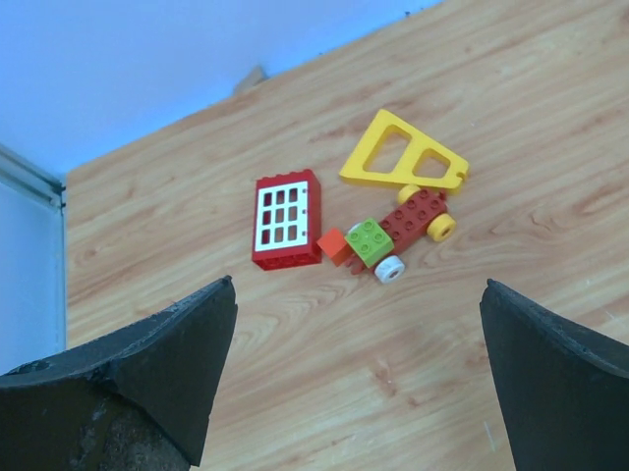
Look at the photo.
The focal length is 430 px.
How far off is the spot at 592,415 from whoever took this picture? No need to be exact. Use a full sentence. In this image, the depth of the spot at 592,415 is roughly 3 inches.
How far off is the spot at 427,207 from whoever took this picture? No need to be exact. Use a full sentence. In this image, the depth of the spot at 427,207 is roughly 16 inches.
How far off is the spot at 443,297 from whoever took this picture? No need to be exact. Use a full sentence. In this image, the depth of the spot at 443,297 is roughly 15 inches.
How far off is the spot at 353,183 from whoever took this picture? No need to be exact. Use a full sentence. In this image, the depth of the spot at 353,183 is roughly 18 inches.
How far off is the spot at 295,255 from whoever took this picture? No need to be exact. Use a full sentence. In this image, the depth of the spot at 295,255 is roughly 17 inches.
How far off is the spot at 200,93 from whoever took this picture? No need to be exact. Use a full sentence. In this image, the depth of the spot at 200,93 is roughly 24 inches.
What is the distance between the camera and the spot at 86,184? No need to be exact. Use a full sentence. Measured from the camera, the spot at 86,184 is 24 inches away.
